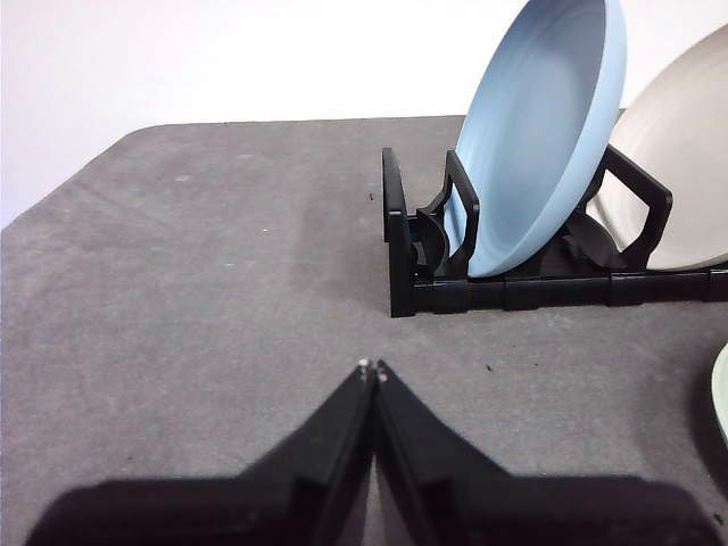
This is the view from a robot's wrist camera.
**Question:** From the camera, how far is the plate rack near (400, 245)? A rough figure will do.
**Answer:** 0.33 m.

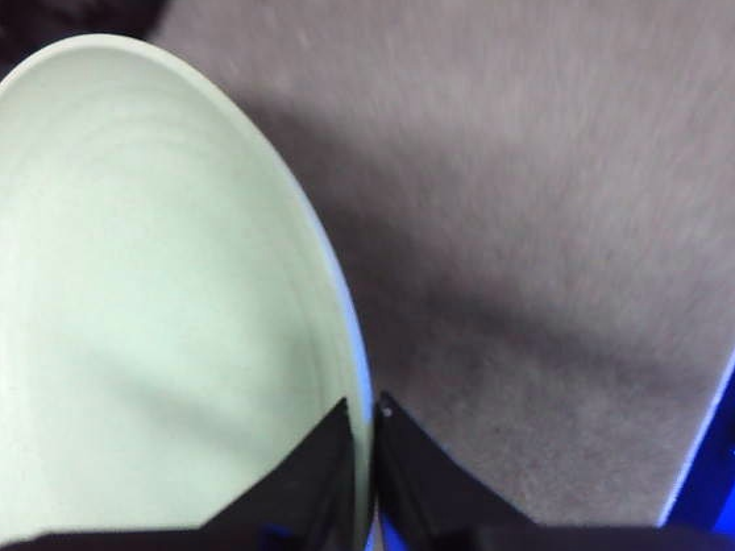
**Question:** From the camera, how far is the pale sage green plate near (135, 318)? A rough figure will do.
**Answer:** 0.19 m.

